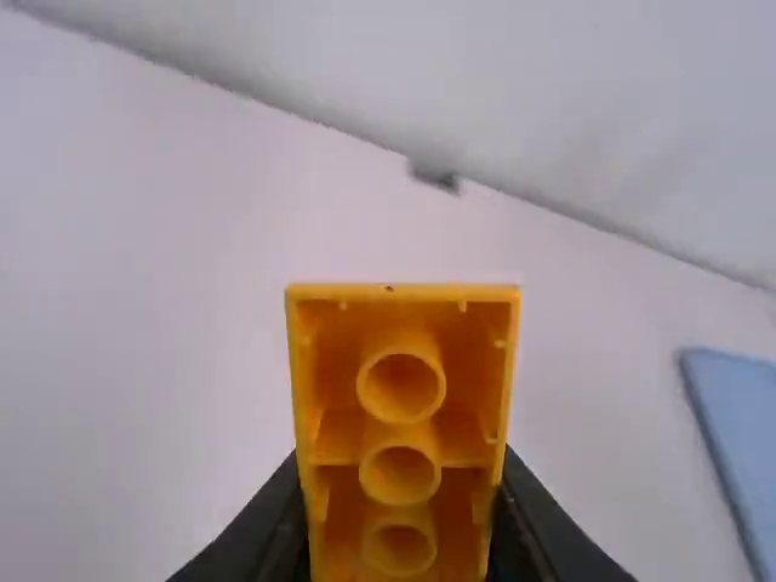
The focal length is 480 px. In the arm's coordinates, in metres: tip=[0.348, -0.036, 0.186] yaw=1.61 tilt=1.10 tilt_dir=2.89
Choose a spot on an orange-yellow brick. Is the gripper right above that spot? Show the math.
Orange-yellow brick: pixel (406, 443)
Going straight down, the gripper lands at: (400, 467)
Gap right in the picture ≈ -0.012 m
Gap up in the picture ≈ -0.002 m
Picture right, in the arm's axes = (cos(yaw), sin(yaw)) = (cos(1.61), sin(1.61)) = (-0.039, 0.999)
Picture up, in the arm's axes = (-sin(yaw), cos(yaw)) = (-0.999, -0.039)
Move = gap right × picture right + gap up × picture up = -0.012 × (-0.039, 0.999) + (-0.002) × (-0.999, -0.039) = (0.002, -0.012) m
New position = tip + move = (0.348, -0.036) + (0.002, -0.012) = (0.350, -0.048) m
Length of the move = √(0.002² + (-0.012)²) = 0.012 m
Lined up (within 0.02 m)? 0.012 < 0.02, so yes
